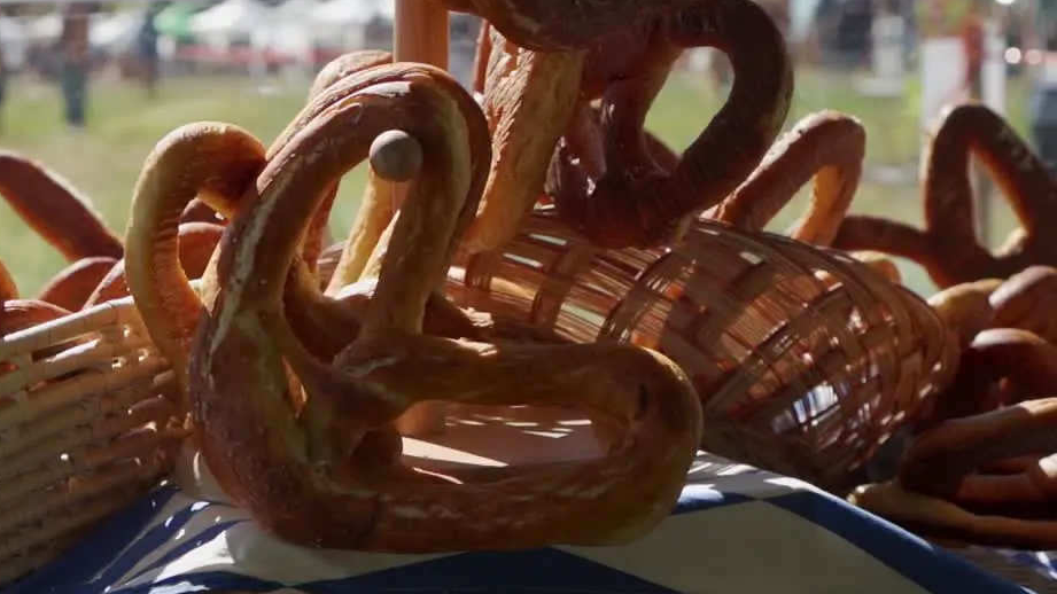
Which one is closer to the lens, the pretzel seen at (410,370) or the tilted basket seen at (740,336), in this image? pretzel
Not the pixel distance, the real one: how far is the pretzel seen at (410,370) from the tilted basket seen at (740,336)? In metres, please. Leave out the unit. 0.30
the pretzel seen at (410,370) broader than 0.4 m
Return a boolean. False
